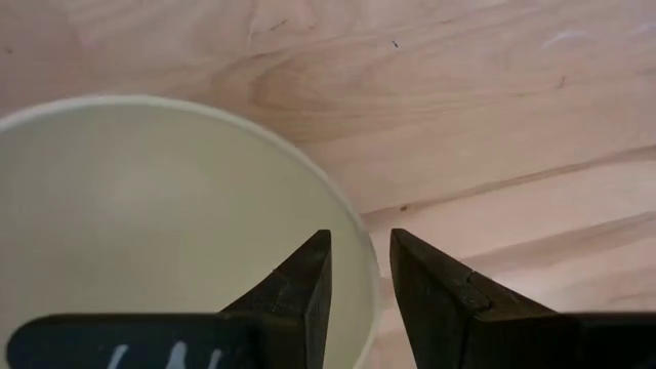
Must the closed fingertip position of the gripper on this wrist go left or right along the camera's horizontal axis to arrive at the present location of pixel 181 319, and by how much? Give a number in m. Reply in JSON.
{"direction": "left", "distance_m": 0.026}

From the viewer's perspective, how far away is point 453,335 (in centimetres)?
6.1

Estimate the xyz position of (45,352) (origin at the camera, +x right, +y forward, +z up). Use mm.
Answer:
(-30, 35, -17)

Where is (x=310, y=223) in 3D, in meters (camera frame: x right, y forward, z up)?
(-0.011, 0.173, -0.019)

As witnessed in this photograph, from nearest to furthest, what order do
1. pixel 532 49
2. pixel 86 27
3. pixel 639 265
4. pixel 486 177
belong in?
pixel 86 27
pixel 532 49
pixel 486 177
pixel 639 265

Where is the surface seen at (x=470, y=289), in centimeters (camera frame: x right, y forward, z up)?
(2.8, 6.5, -2.0)

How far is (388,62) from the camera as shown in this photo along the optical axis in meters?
0.161

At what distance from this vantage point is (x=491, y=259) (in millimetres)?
221

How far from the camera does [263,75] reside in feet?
0.505

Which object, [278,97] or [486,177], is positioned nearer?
[278,97]

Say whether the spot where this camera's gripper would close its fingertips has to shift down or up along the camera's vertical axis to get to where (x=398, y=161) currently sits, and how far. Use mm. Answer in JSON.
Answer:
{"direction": "up", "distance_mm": 34}

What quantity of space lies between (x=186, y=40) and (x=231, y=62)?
2.0 centimetres

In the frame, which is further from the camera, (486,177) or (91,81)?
(486,177)

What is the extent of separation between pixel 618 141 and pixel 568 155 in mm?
33

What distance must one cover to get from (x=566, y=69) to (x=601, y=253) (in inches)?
5.64

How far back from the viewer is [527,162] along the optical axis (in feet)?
0.643

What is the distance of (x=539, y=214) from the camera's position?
8.38 inches

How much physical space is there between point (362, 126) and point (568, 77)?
0.117 meters

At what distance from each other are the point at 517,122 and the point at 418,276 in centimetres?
14.9

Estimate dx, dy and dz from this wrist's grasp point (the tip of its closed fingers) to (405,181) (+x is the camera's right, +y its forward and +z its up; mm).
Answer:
(32, 78, 22)

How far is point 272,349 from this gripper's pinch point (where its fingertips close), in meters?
0.072

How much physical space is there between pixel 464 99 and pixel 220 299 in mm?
176

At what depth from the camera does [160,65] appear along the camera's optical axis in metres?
0.145

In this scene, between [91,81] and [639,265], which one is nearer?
[91,81]

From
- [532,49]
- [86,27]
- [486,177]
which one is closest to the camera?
[86,27]

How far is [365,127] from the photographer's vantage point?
0.172m

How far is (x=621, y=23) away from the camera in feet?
0.563
